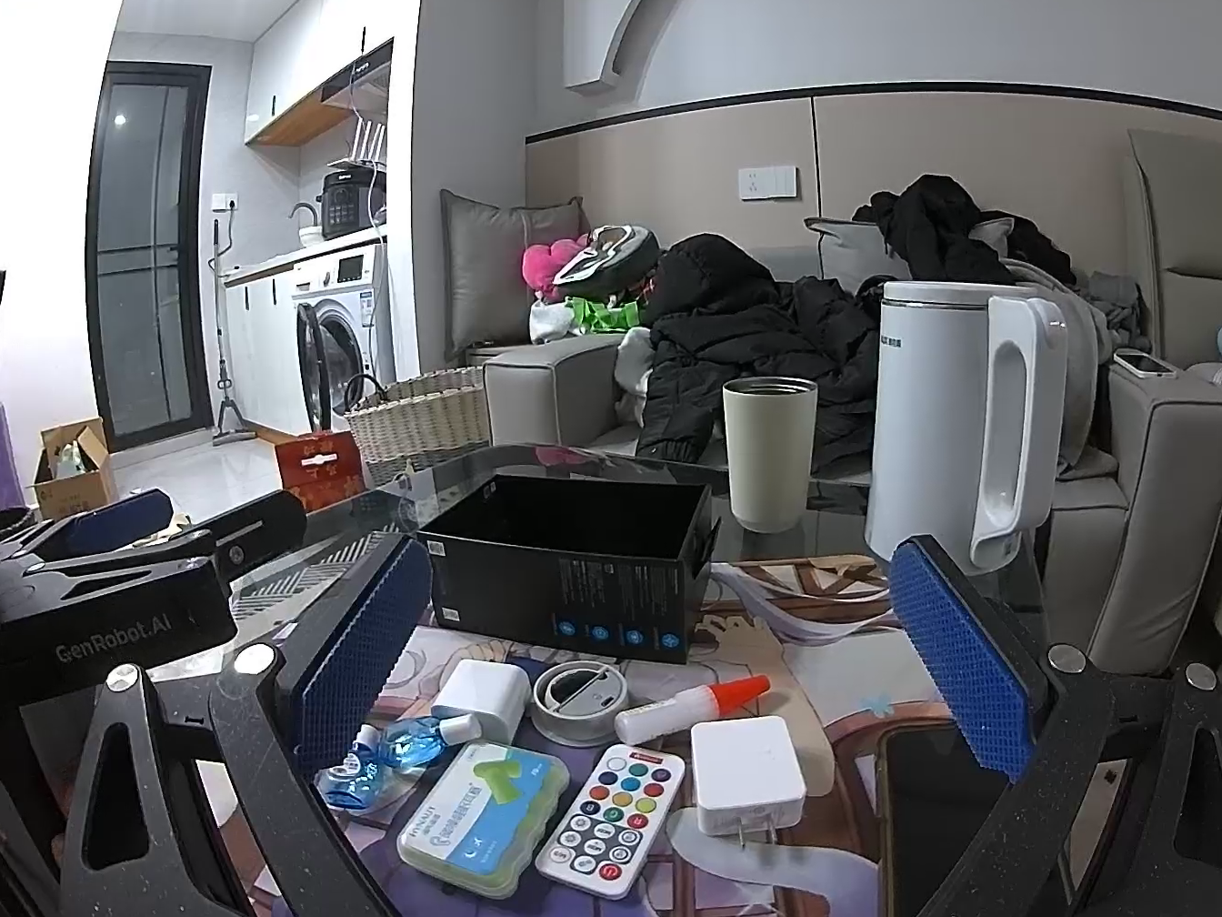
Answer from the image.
Operator: Looking from the camera, where would a wedge on the white charger stop it from drifting sideways into the dark phone, right or left?
Robot: right
Operator: Were the wrist camera rolled upside down about its lens axis, would the tape roll show up to the right or left of the dark phone?
Robot: right
Operator: To drag the white kettle away from the centre of the photo, which way should it be pulled, left or right?
Robot: right
Operator: From the viewpoint of someone standing in front of the camera but facing away from the lens, on which side, right or left, does the colour-button remote sit relative to the white kettle?
Robot: left
